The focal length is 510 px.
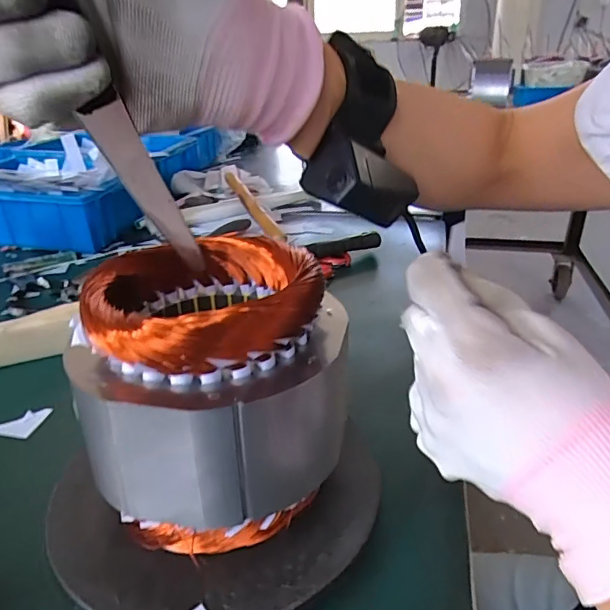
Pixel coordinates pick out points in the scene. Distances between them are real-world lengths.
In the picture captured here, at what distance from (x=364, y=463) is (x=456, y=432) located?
137mm

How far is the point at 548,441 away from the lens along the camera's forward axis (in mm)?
185

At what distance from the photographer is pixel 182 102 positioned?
203 mm

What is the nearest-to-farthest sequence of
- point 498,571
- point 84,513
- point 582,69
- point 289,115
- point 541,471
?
point 541,471 < point 289,115 < point 84,513 < point 498,571 < point 582,69

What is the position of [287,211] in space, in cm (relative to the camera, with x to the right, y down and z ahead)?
(-2.8, -15.4, 82.6)

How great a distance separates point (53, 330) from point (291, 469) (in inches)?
11.60

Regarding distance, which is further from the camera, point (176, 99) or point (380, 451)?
point (380, 451)

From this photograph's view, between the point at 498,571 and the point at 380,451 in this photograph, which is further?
the point at 498,571

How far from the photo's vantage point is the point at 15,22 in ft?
0.512

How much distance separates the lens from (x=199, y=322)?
0.727 ft

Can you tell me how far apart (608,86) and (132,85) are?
0.251 meters

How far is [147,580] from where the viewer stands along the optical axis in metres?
0.264

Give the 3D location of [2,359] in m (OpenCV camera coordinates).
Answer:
(-0.265, 0.048, 0.449)

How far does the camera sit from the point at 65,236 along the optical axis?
2.257 feet

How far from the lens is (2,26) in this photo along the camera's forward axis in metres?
0.156

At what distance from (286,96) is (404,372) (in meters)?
0.273

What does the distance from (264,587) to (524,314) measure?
0.183 metres

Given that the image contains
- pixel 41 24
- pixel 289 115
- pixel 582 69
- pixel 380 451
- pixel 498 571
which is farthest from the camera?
pixel 582 69

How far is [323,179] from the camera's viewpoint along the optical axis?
0.243m

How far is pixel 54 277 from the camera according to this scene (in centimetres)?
62.8

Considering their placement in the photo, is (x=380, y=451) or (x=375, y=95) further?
(x=380, y=451)

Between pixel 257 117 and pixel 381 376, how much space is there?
26.9 centimetres

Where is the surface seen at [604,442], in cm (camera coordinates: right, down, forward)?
(10.6, 4.9, 18.1)
